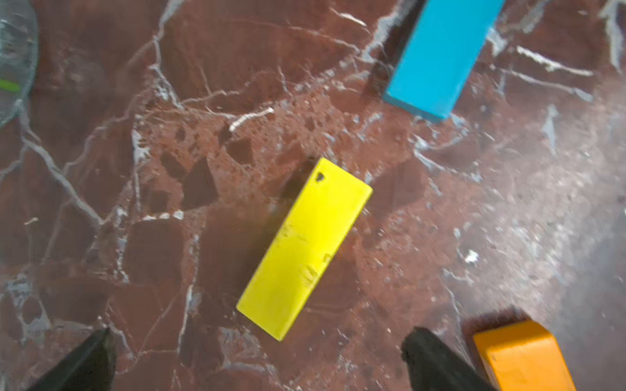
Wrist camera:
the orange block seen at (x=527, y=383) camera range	16.3 centimetres
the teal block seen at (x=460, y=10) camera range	14.5 centimetres
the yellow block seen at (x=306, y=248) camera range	16.3 centimetres
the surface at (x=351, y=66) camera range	16.4 centimetres
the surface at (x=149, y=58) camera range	16.9 centimetres
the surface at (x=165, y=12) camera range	16.6 centimetres
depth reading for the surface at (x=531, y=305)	17.3 centimetres
